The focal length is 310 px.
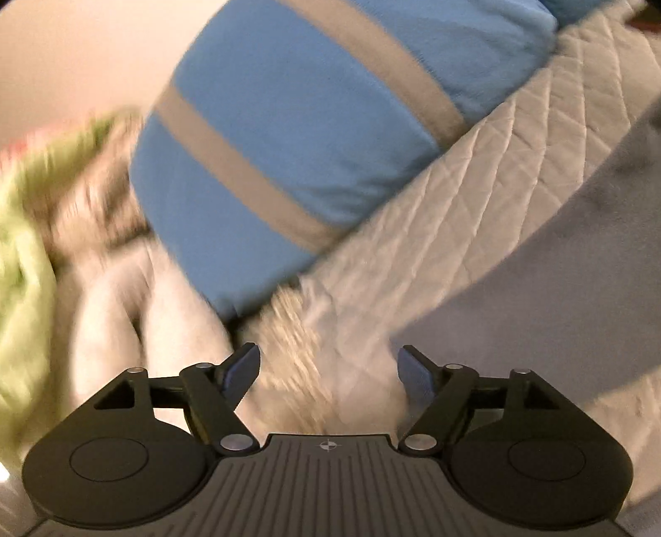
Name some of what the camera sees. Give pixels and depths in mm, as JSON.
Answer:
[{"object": "quilted bed", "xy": [476, 197], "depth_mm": 250}]

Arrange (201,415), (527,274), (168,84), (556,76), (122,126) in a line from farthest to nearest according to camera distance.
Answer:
(122,126) > (168,84) > (556,76) > (527,274) > (201,415)

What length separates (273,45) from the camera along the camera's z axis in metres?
0.272

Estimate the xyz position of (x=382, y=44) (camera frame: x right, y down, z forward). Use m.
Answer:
(0.052, -0.223, 0.249)

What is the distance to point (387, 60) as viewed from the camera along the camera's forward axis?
257 mm

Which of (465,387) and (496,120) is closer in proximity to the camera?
(465,387)

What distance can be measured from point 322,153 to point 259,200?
0.309 ft

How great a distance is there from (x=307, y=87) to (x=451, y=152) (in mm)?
167

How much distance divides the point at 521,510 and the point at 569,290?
151mm

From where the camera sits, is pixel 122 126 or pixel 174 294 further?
pixel 122 126

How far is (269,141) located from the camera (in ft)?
1.051

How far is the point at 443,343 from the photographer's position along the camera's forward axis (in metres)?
0.204

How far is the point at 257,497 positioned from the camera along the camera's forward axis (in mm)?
40

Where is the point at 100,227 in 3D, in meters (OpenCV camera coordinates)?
(-0.374, -0.071, 0.405)

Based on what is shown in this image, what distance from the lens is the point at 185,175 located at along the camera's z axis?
0.361 metres

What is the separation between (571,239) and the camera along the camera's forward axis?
0.151m

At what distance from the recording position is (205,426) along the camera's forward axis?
0.212ft

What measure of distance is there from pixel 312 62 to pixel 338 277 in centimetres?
24.9
